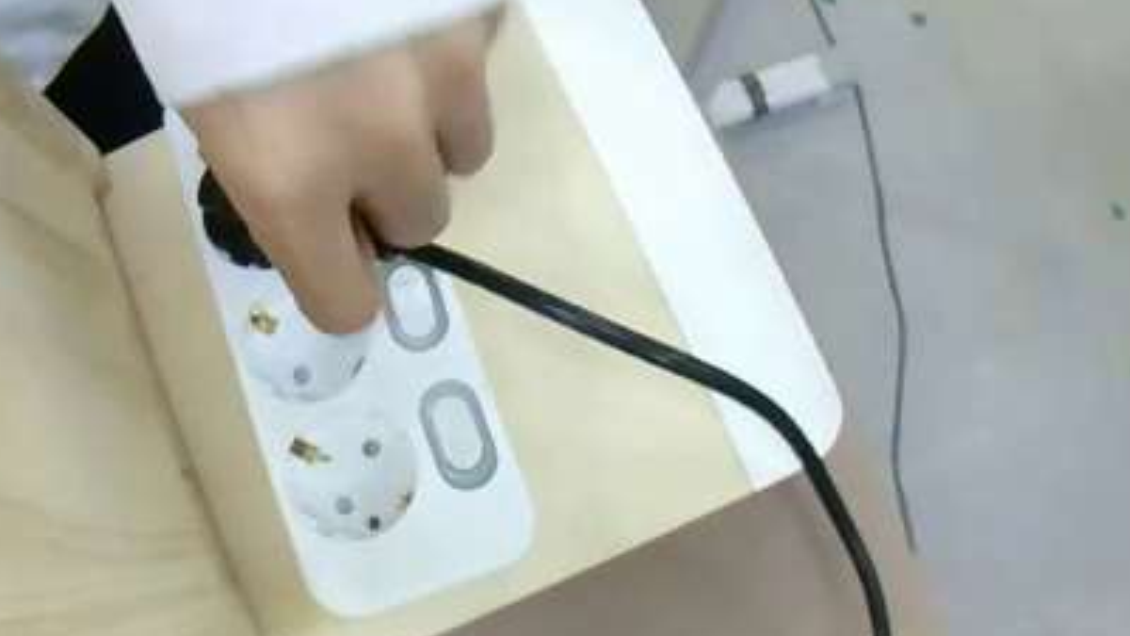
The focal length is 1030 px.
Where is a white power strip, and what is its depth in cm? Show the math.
Position in the image: (408, 414)
Opposite edges: (255, 435), (480, 359)
Apparent size = sqrt((480 - 255)^2 + (435 - 359)^2) = 237 px
True size ≈ 7.0 cm
Distance = focal length * true size / apparent size = 1030 * 7.0 / 237 = 30.4 cm
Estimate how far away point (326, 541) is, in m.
0.28
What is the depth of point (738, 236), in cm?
33.8
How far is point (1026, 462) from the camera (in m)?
1.32
